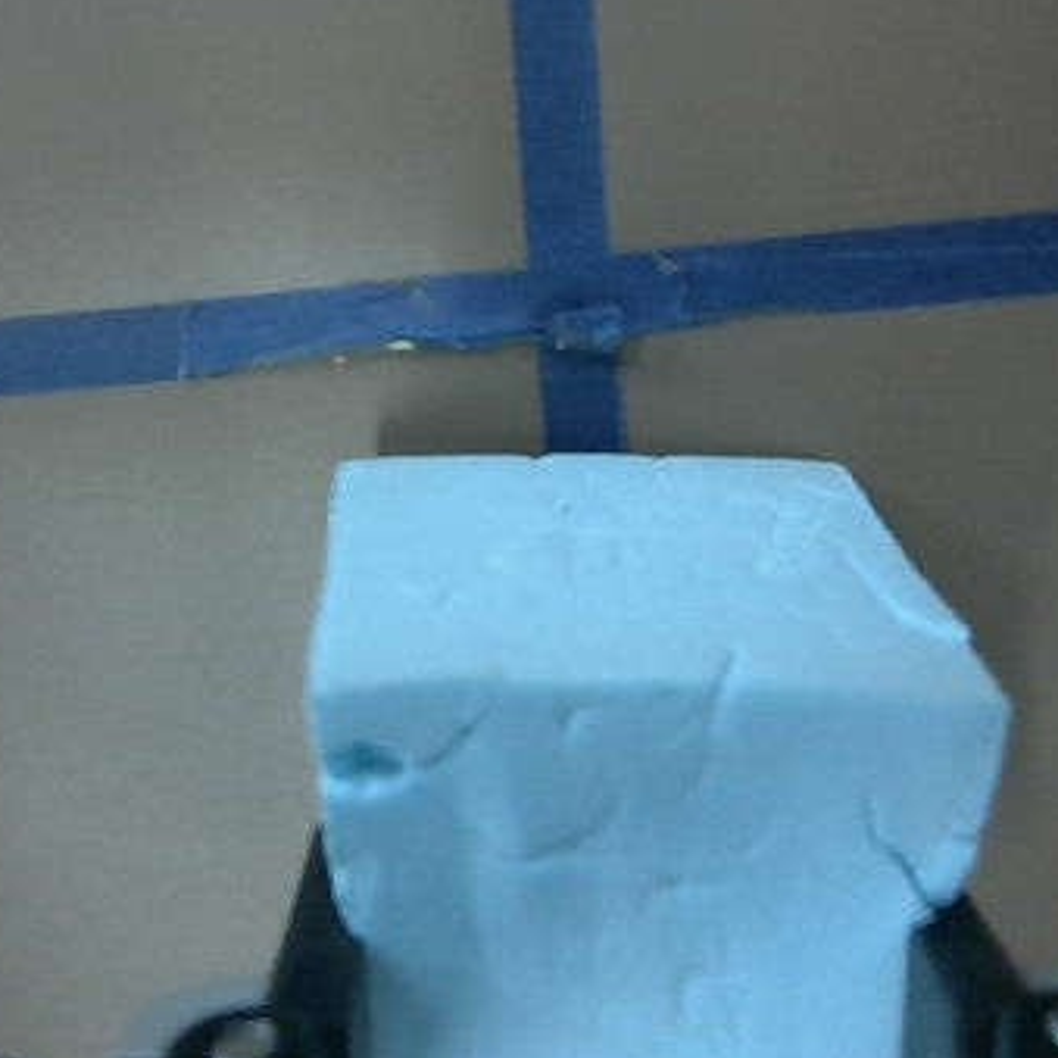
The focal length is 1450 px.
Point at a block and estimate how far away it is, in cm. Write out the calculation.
Location: (660, 731)
Endpoints: (323, 789), (990, 789)
Span in the image = 990 - 323 = 667 px
Actual span ≈ 6.0 cm
Distance from the camera = focal length · actual span / span in the image = 1450 · 6.0 / 667 = 13.0 cm
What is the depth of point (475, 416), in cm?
18.2
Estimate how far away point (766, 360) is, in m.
0.178
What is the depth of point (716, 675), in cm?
12.9
